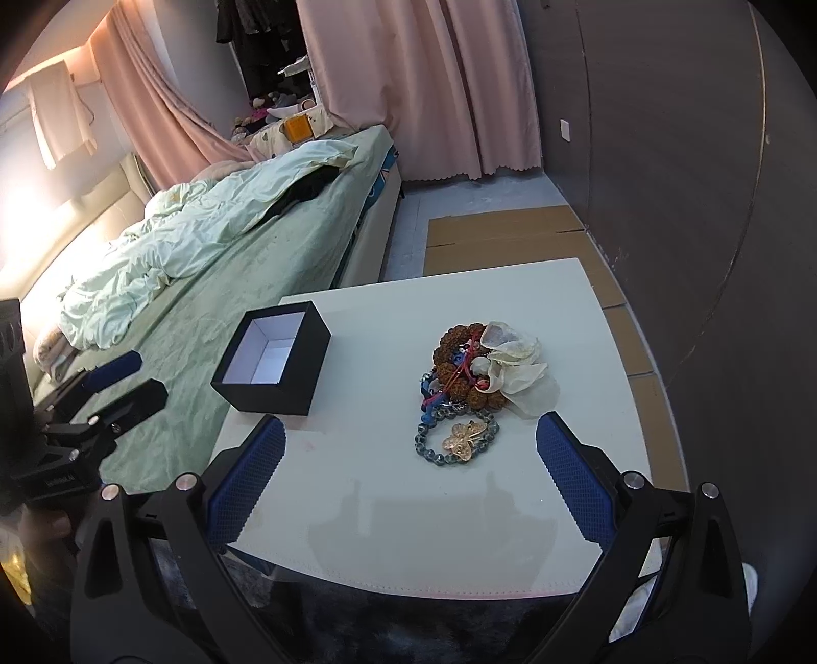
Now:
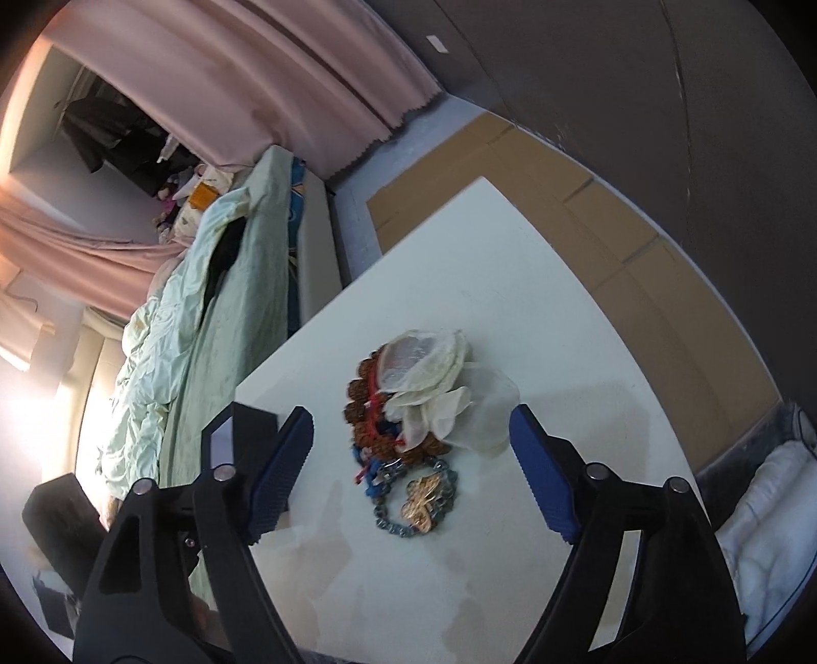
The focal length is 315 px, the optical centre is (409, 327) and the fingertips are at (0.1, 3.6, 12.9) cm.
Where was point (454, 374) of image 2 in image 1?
[532, 359]
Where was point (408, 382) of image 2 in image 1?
[506, 348]
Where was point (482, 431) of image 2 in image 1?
[533, 402]
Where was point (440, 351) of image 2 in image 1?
[525, 342]
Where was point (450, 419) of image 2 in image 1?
[526, 382]
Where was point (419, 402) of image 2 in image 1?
[508, 364]
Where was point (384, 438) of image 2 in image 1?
[460, 381]
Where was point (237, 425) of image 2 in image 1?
[305, 322]
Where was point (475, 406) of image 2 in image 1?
[533, 386]
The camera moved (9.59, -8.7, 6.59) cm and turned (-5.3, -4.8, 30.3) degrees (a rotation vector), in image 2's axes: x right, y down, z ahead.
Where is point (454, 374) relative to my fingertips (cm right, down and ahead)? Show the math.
Same point in image 1: (532, 359)
Lens distortion: small
Corrected for the turn = (532, 359) rotated by (5.3, 4.8, -30.3) degrees = (555, 256)
Parallax in y = 256 - 374 = -118 px
Pixels from centre = 256 - 327 = -71 px
Depth = (focal length × move down - pixels from centre × move ahead) / parallax = (315 × (-8.7) - (-71) × 6.59) / (-118) = (-2740.5 - (-467.89)) / (-118) = -2272.61 / (-118) = 19.3 cm
Right of the camera = (x - centre x) × depth / focal length = (454 - 409) × 19.3 / 315 = 2.8 cm
Down from the camera = (y - centre y) × depth / focal length = (374 - 327) × 19.3 / 315 = 2.9 cm
Offset = (right, down, depth) - fingertips = (2.8, 2.9, 19.3) - (0.1, 3.6, 12.9) = (2.7, -0.7, 6.4) cm
Between the fingers? no
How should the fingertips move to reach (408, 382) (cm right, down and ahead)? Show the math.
Same point in image 1: (506, 348)
Lens distortion: small
Corrected for the turn = (506, 348) rotated by (5.3, 4.8, -30.3) degrees = (525, 260)
Parallax in y = 260 - 382 = -122 px
Pixels from centre = 260 - 327 = -67 px
Depth = (focal length × move down - pixels from centre × move ahead) / parallax = (315 × (-8.7) - (-67) × 6.59) / (-122) = (-2740.5 - (-441.53)) / (-122) = -2298.97 / (-122) = 18.8 cm
Right of the camera = (x - centre x) × depth / focal length = (408 - 409) × 18.8 / 315 = -0.1 cm
Down from the camera = (y - centre y) × depth / focal length = (382 - 327) × 18.8 / 315 = 3.3 cm
Offset = (right, down, depth) - fingertips = (-0.1, 3.3, 18.8) - (0.1, 3.6, 12.9) = (-0.2, -0.3, 5.9) cm
Between the fingers? no
